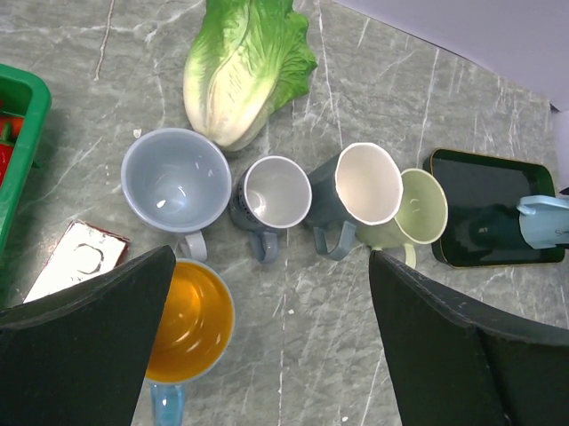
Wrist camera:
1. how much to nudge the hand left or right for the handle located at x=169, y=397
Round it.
Left 0.07 m
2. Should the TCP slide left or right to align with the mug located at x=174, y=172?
Left
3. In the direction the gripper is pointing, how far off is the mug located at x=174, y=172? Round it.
Around 0.15 m
